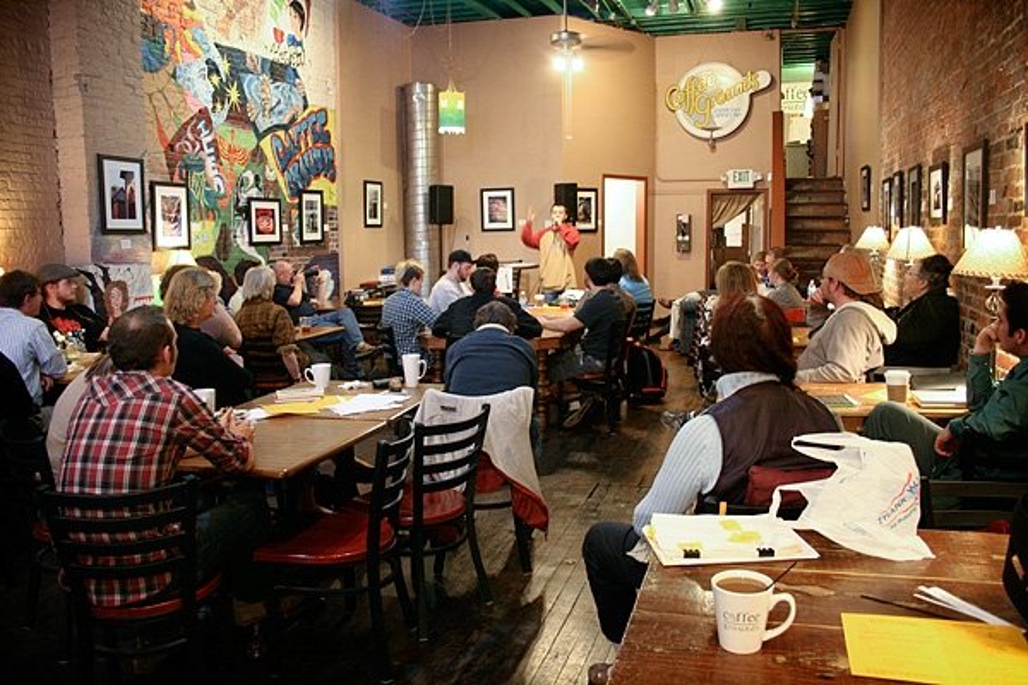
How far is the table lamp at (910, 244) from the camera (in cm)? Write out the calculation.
Endpoints: (886, 252), (936, 252)
Physical size ≈ 35.2 cm
Size in the image = 936 − 886 = 50 px
Focal length ≈ 970 px
Distance from the camera = focal length × physical size ÷ size in the image = 970 × 35.2 ÷ 50 = 682.9 cm
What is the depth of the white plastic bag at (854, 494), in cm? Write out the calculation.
Endpoints: (779, 489), (921, 489)
Physical size ≈ 31.4 cm
Size in the image = 921 − 779 = 142 px
Distance from the camera = focal length × physical size ÷ size in the image = 970 × 31.4 ÷ 142 = 214.5 cm
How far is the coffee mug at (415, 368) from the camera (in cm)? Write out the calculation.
Endpoints: (414, 353), (414, 388)
Physical size ≈ 16.8 cm
Size in the image = 388 − 353 = 35 px
Distance from the camera = focal length × physical size ÷ size in the image = 970 × 16.8 ÷ 35 = 465.6 cm
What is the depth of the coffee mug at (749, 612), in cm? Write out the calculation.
Endpoints: (713, 612), (797, 612)
Physical size ≈ 14.2 cm
Size in the image = 797 − 713 = 84 px
Distance from the camera = focal length × physical size ÷ size in the image = 970 × 14.2 ÷ 84 = 164.0 cm
